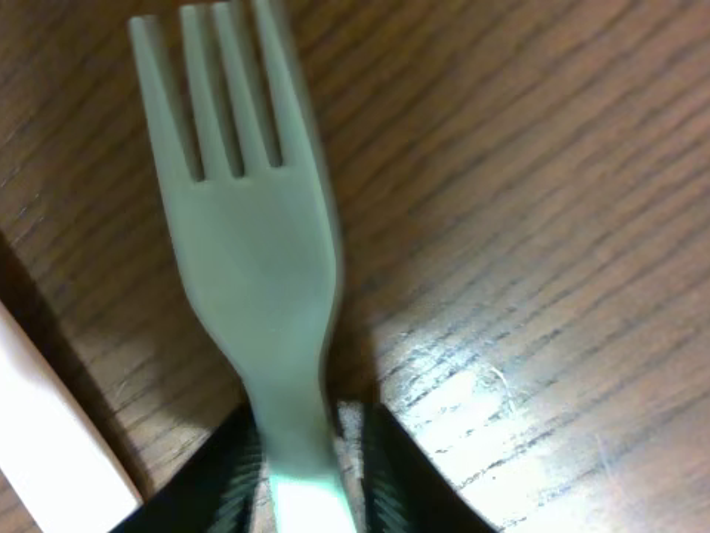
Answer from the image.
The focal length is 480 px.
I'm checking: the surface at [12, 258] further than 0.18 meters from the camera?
No.

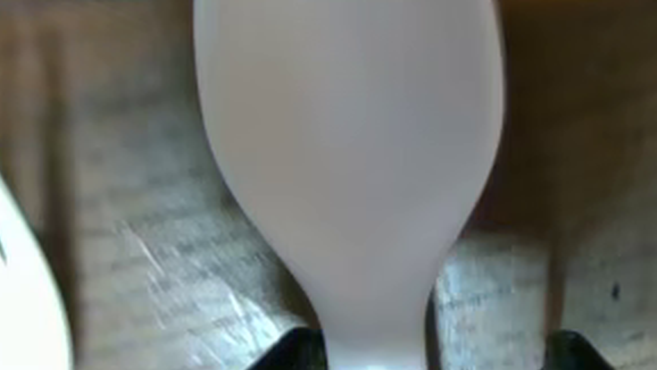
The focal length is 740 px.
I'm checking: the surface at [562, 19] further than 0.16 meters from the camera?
No.

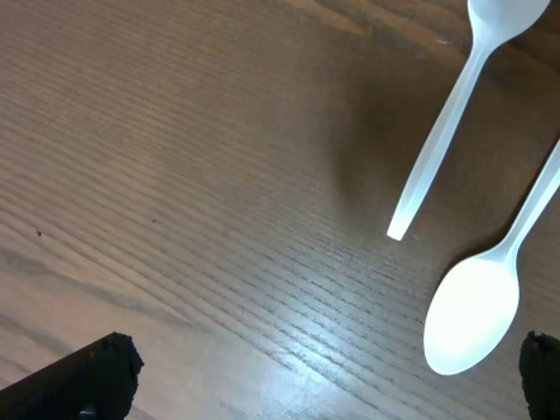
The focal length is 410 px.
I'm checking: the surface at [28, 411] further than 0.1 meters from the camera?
No.

